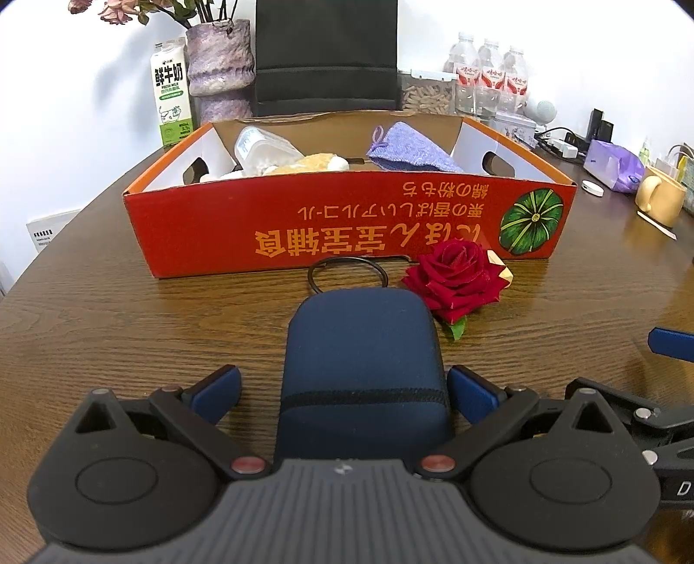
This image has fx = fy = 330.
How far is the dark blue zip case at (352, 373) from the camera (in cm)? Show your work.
Physical size ≈ 7.0 cm
Edge pixels: (283, 376), (444, 371)
Apparent size = sqrt((444 - 283)^2 + (376 - 371)^2) = 161 px
Distance = focal length * physical size / apparent size = 330 * 7.0 / 161 = 14.3 cm
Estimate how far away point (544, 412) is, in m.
0.079
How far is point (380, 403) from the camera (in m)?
0.121
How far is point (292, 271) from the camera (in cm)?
22.9
